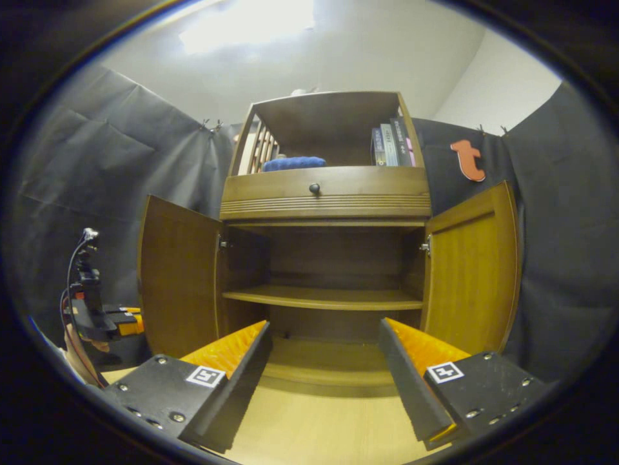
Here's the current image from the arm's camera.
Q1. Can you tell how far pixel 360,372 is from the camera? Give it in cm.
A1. Roughly 45.8 centimeters.

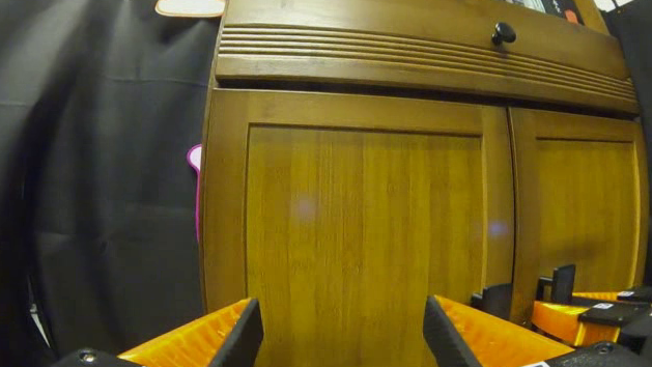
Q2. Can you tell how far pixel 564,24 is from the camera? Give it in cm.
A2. Roughly 28.9 centimeters.

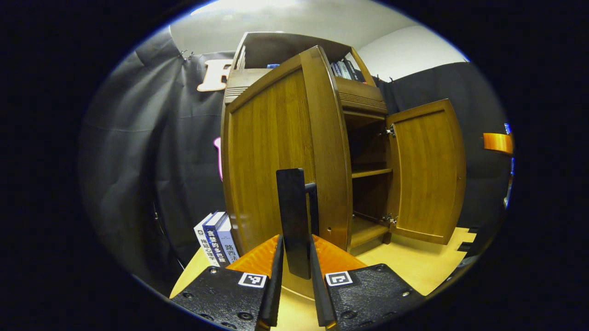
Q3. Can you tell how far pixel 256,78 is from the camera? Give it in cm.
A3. Roughly 31.4 centimeters.

